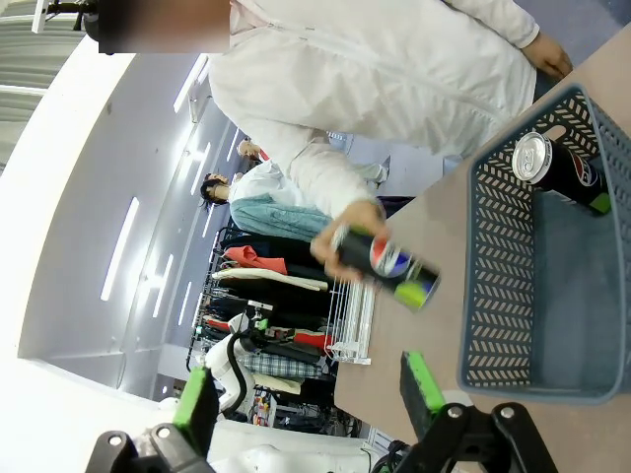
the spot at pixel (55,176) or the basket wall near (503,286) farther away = spot at pixel (55,176)
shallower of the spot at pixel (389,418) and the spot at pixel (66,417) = spot at pixel (389,418)
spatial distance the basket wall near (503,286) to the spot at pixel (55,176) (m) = 2.78
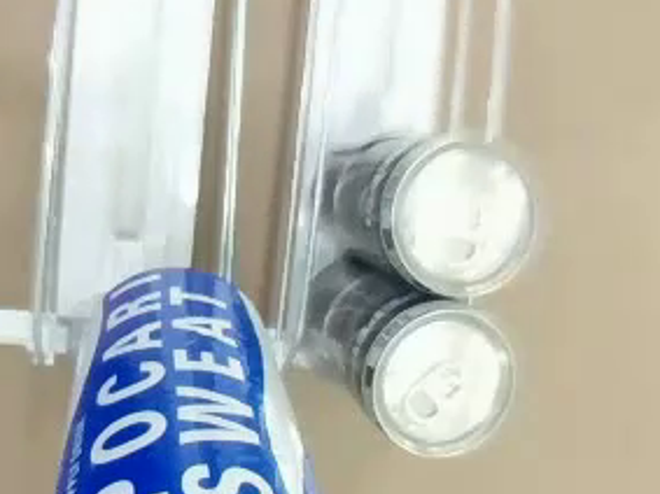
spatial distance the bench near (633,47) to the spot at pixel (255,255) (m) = 0.25
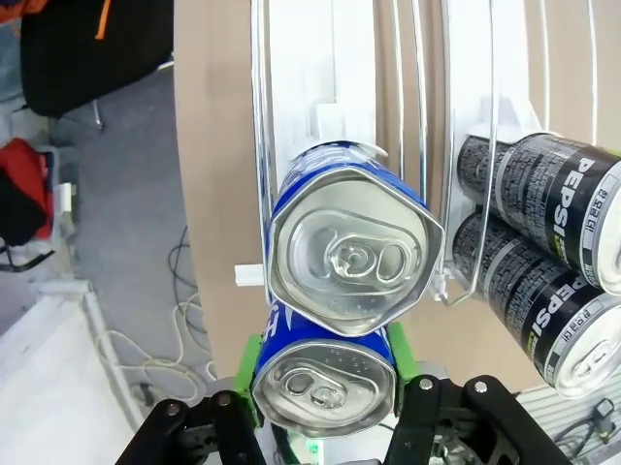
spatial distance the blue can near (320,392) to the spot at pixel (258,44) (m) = 0.20
